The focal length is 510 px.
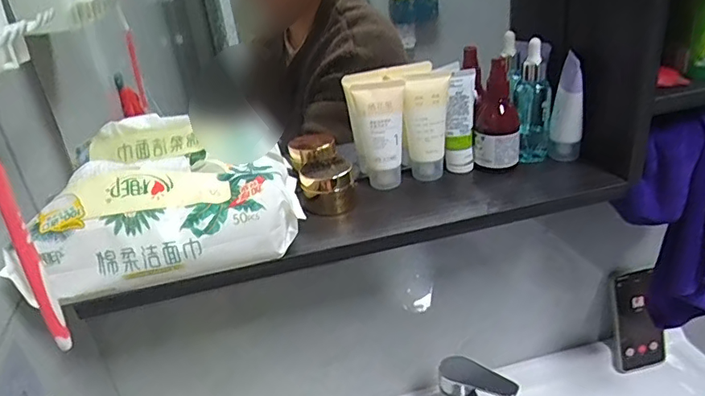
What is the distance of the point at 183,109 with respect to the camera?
6.792 ft

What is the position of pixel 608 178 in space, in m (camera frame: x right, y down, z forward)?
(0.246, -0.019, 0.496)

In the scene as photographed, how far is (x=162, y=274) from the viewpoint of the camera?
403 millimetres

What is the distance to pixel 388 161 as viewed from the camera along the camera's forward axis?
507 mm

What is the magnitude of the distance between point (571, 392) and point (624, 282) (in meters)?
0.173

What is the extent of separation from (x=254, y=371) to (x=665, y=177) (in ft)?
1.746

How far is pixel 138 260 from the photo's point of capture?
1.282ft

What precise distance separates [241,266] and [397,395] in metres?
0.409

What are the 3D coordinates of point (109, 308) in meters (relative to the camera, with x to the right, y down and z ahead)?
(-0.193, 0.088, 0.409)

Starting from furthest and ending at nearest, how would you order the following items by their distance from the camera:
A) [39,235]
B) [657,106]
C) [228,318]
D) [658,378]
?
[658,378]
[228,318]
[657,106]
[39,235]

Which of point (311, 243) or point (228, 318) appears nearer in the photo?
point (311, 243)

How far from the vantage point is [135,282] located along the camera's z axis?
0.401 m

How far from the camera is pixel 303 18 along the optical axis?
3.135ft

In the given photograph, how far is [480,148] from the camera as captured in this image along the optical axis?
1.724 ft

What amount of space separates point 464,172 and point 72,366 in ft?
1.421

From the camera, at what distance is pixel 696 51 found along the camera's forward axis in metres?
0.480

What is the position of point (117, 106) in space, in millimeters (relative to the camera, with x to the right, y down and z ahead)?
(-423, -165, 928)

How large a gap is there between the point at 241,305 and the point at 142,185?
0.300 m

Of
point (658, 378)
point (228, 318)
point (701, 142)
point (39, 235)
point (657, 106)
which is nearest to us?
point (39, 235)

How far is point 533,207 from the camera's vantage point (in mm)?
467

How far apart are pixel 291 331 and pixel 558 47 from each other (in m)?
0.467

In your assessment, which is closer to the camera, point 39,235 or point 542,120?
point 39,235

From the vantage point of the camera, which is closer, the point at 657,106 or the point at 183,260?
the point at 183,260
